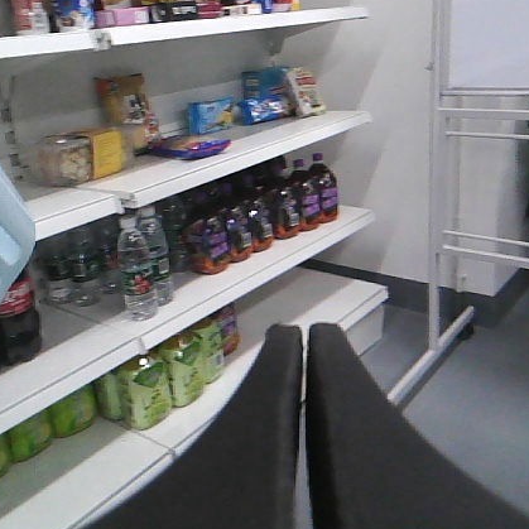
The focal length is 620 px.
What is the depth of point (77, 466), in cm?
119.0
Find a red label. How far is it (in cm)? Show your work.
Location: (18, 299)
Opposite edges: (5, 315), (31, 285)
Span in the image = √((31 − 5)² + (315 − 285)²) = 40 px
Actual span ≈ 7.0 cm
Depth = focal length × actual span / span in the image = 620 × 7.0 / 40 = 108.5 cm
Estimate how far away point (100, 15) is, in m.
1.188
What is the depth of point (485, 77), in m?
1.399
